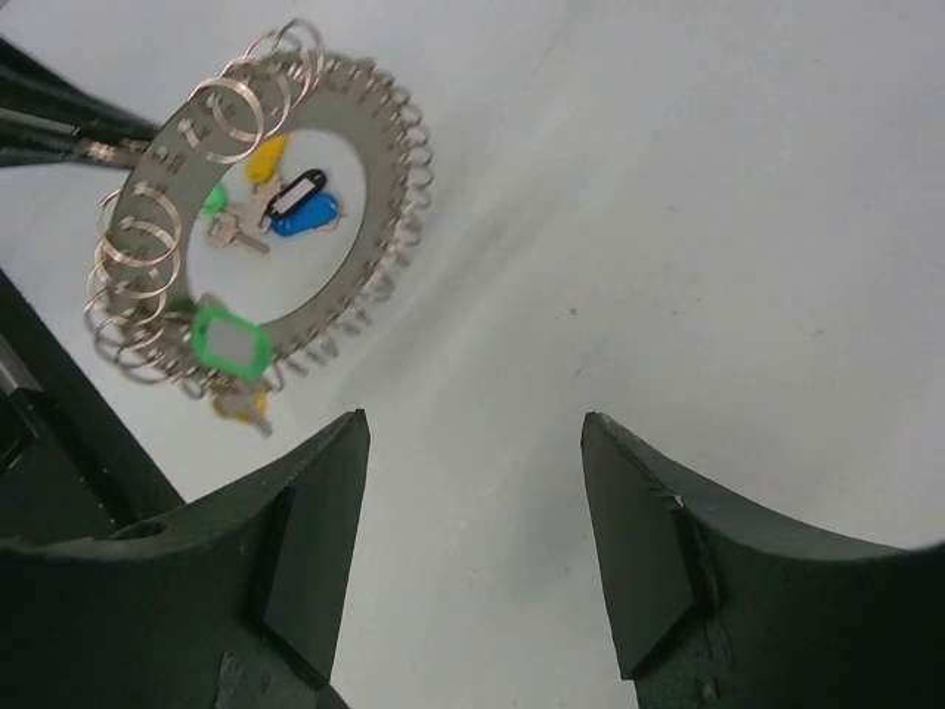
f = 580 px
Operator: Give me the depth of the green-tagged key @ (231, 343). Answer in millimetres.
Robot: approximately 222 mm
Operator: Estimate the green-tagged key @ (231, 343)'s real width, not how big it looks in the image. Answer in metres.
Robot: approximately 0.021 m
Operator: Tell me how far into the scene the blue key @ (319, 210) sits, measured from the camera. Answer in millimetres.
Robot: approximately 386 mm
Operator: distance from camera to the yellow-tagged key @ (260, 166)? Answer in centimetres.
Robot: approximately 40.3 cm
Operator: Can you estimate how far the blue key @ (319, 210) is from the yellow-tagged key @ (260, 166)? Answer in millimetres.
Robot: approximately 61 mm
